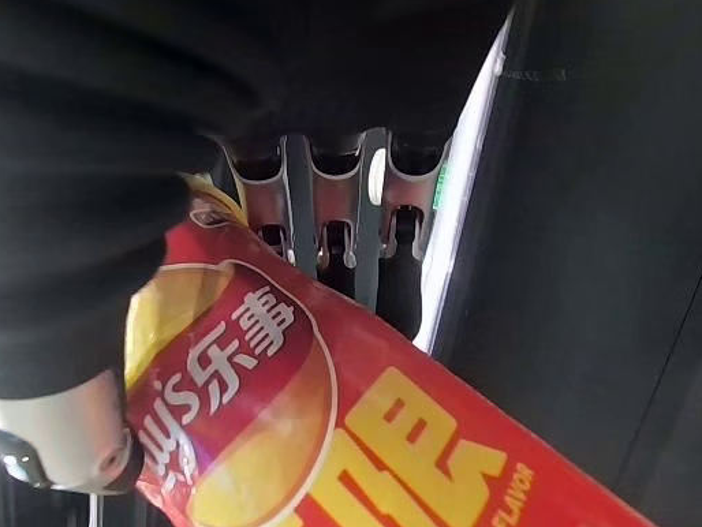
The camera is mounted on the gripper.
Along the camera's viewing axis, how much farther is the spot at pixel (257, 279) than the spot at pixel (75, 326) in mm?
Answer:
37mm
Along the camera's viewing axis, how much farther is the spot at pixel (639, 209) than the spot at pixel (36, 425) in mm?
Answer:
463mm
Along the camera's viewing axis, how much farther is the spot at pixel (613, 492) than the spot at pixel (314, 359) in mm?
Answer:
480mm
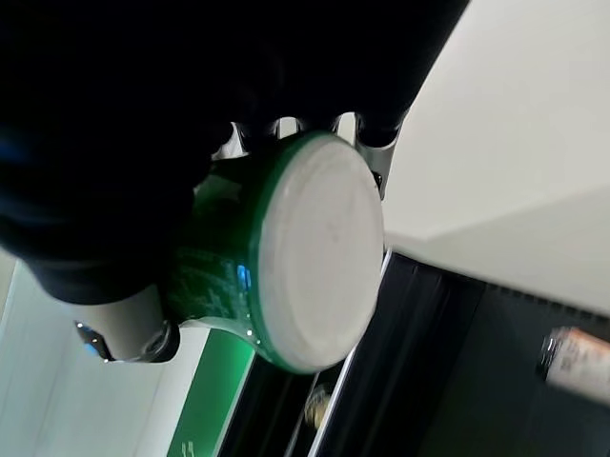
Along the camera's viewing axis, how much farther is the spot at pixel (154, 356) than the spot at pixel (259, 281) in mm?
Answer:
26mm
